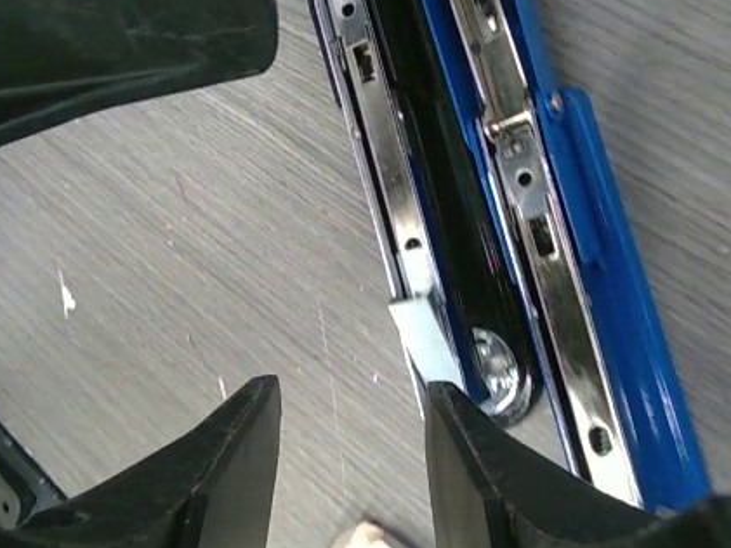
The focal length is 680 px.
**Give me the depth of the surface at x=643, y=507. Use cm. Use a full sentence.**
The surface at x=643, y=507 sits 17.5 centimetres from the camera.

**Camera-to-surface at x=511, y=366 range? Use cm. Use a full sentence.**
The distance from the camera to the surface at x=511, y=366 is 20.4 centimetres.

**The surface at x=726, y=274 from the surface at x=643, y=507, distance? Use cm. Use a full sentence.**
The distance of the surface at x=726, y=274 from the surface at x=643, y=507 is about 6.5 centimetres.

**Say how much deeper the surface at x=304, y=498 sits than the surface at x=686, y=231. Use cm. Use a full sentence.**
The offset in depth of the surface at x=304, y=498 relative to the surface at x=686, y=231 is 8.0 centimetres.

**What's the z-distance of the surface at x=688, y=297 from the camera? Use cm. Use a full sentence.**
The surface at x=688, y=297 has a depth from the camera of 18.5 centimetres.

